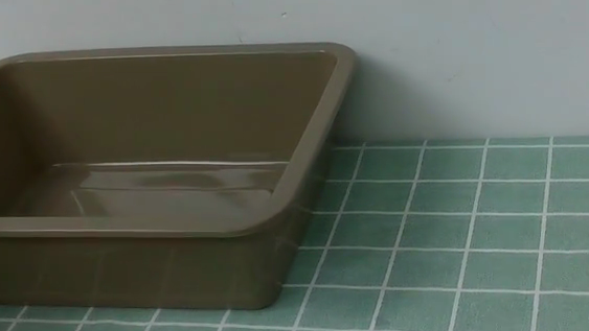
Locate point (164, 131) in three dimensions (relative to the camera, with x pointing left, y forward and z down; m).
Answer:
(0.102, 0.758, -0.027)

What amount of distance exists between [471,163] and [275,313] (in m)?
0.199

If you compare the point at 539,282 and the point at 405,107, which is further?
the point at 405,107

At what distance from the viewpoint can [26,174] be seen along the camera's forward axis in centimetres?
77.6

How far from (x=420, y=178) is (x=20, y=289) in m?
0.286

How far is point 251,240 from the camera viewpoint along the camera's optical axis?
0.549 metres

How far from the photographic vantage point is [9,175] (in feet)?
2.496

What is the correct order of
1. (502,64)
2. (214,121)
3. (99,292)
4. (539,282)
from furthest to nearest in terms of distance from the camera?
(214,121), (502,64), (99,292), (539,282)

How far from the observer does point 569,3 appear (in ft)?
2.124

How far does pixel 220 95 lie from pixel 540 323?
30.7cm

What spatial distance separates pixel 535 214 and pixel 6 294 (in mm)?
356

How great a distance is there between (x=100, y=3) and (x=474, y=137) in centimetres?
30.6

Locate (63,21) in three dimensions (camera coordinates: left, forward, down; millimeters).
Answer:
(181, 766, -114)

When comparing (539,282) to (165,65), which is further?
(165,65)

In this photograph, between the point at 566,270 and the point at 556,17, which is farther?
the point at 556,17

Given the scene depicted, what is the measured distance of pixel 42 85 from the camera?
764 millimetres

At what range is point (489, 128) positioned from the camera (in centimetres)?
72.2

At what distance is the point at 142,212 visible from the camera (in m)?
0.718

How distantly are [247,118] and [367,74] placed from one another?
98 millimetres

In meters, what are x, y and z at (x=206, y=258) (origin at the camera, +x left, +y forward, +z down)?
(0.052, 0.567, 0.055)

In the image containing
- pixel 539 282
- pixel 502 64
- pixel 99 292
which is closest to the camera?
pixel 539 282

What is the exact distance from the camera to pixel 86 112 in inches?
30.22

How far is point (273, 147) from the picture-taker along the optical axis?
0.738 metres
